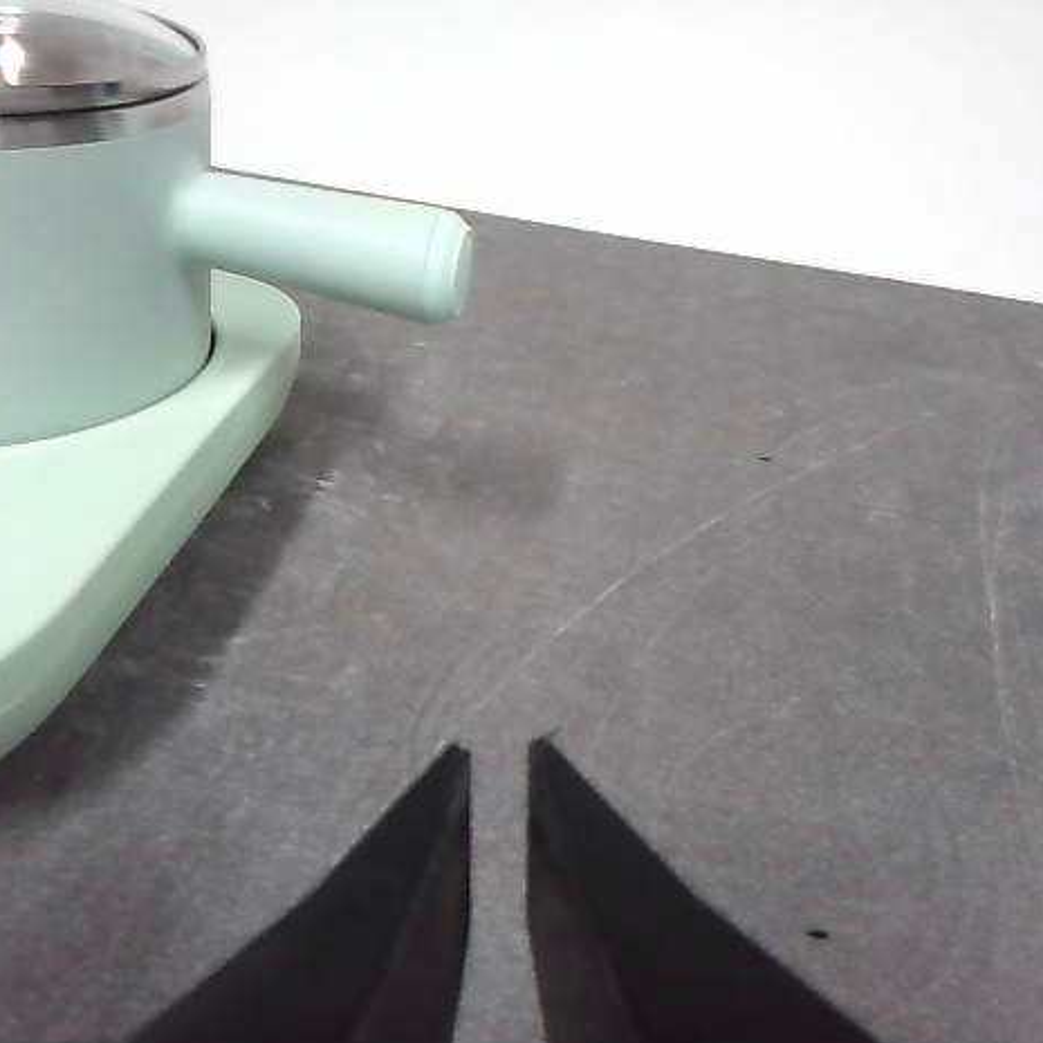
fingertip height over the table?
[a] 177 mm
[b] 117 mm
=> [b]
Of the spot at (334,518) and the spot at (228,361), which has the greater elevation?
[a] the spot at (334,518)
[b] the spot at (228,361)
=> [b]
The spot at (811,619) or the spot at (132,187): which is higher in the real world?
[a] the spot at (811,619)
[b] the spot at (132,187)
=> [b]
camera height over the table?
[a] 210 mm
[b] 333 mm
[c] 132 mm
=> [a]
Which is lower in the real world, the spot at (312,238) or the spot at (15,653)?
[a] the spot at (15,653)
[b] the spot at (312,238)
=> [a]
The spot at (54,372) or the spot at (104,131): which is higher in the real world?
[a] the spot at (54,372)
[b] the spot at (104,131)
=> [b]
